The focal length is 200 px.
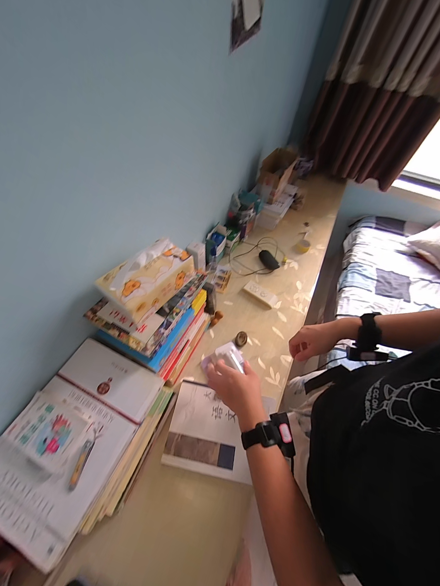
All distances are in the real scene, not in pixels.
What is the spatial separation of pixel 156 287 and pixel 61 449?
27.3 centimetres

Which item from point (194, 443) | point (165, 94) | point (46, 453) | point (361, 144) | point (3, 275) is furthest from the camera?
point (361, 144)

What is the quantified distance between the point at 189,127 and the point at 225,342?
106.1cm

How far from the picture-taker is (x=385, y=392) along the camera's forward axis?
0.253m

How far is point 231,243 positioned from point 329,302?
92.2cm

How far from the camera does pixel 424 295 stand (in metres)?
1.101

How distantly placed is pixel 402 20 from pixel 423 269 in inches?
51.08

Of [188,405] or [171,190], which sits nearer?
[188,405]

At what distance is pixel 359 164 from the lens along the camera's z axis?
1331 mm

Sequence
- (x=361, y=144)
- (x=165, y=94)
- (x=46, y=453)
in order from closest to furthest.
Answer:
(x=46, y=453) → (x=165, y=94) → (x=361, y=144)

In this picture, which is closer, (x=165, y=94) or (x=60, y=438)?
(x=60, y=438)

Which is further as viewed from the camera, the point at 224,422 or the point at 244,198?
the point at 244,198

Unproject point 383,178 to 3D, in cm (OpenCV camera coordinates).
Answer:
(108.4, -76.1, 134.5)

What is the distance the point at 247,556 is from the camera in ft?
2.312

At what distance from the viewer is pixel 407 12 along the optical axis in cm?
102.4

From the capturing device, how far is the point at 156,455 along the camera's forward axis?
469mm

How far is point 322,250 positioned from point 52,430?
40.58 inches

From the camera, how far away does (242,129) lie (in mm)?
1270

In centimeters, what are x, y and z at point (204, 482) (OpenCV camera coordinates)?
(-3.5, 43.5, 46.5)

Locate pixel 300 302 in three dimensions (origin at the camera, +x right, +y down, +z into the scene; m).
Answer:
(0.300, 0.035, 0.758)

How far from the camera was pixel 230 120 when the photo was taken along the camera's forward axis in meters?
1.164

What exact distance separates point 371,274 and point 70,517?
4.771 ft

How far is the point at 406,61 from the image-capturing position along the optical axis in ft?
3.331
